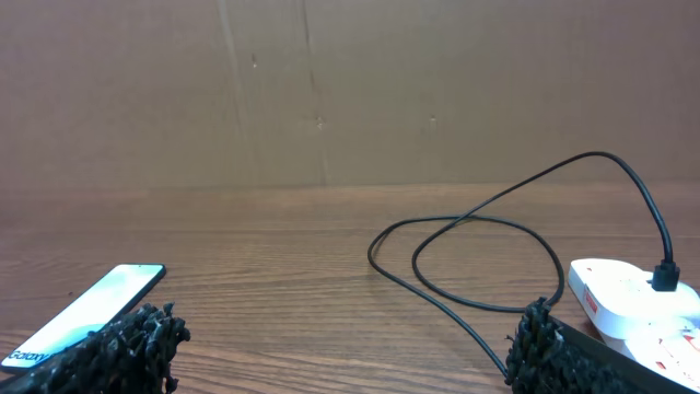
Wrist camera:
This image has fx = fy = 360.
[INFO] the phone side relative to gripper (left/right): left
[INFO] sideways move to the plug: right: 9 inches
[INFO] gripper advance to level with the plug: 5 inches
